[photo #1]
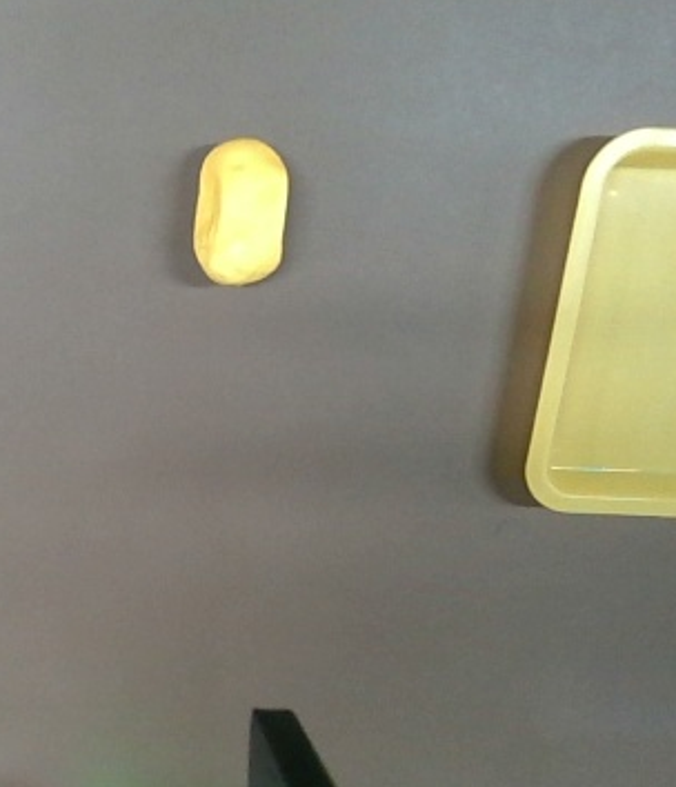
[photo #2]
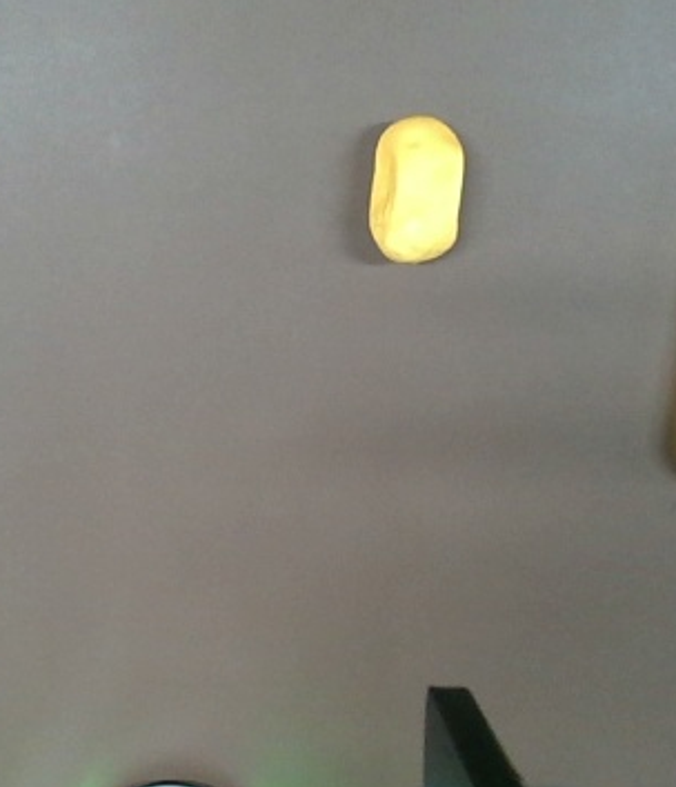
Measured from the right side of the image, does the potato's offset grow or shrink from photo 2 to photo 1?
Grow
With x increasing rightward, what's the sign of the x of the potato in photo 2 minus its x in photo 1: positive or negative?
Positive
